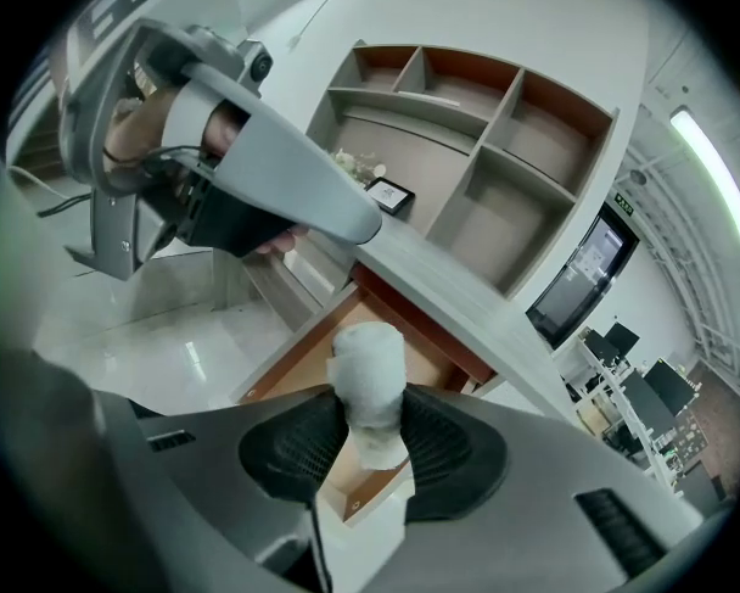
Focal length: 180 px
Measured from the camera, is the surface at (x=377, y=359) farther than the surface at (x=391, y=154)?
No
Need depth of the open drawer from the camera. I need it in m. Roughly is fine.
0.25
